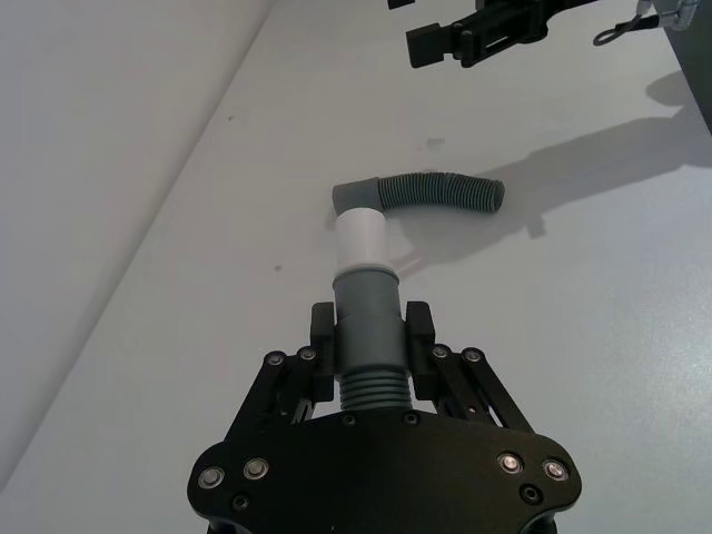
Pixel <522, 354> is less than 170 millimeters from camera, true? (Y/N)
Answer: N
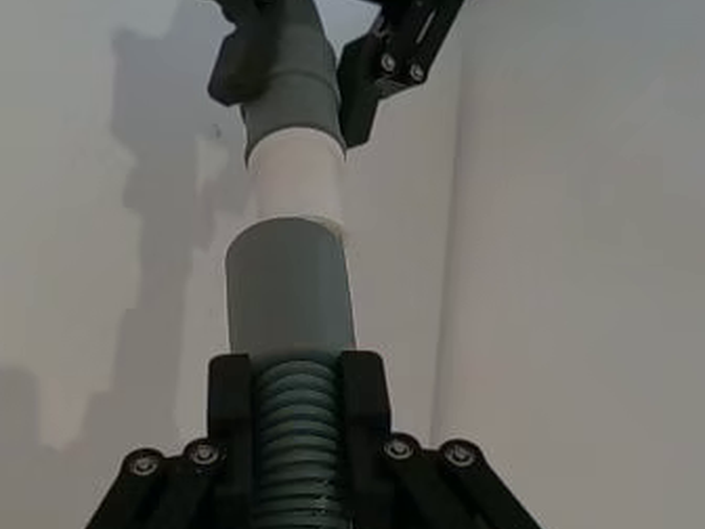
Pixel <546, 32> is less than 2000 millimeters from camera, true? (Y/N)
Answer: Y
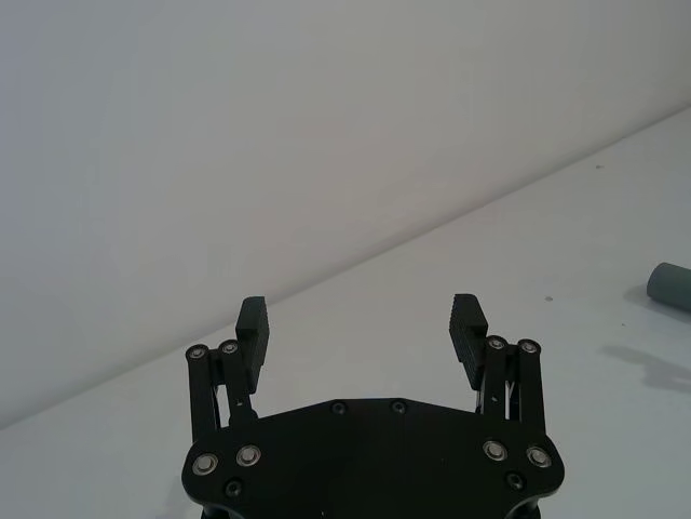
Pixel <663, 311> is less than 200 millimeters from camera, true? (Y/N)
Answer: N
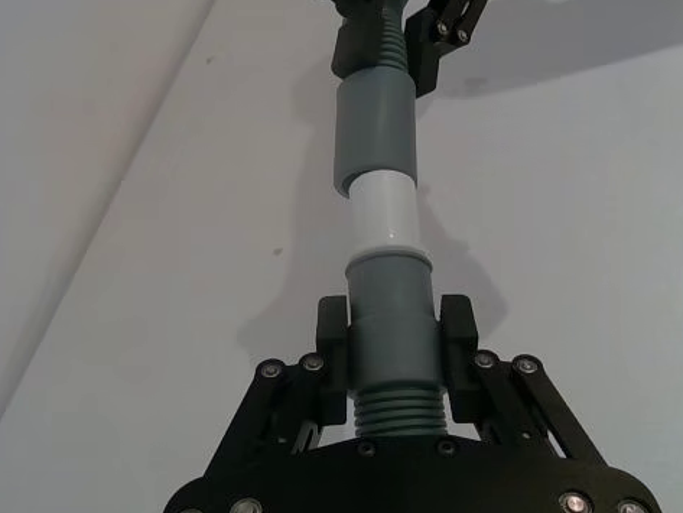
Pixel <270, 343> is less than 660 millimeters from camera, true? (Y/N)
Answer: Y
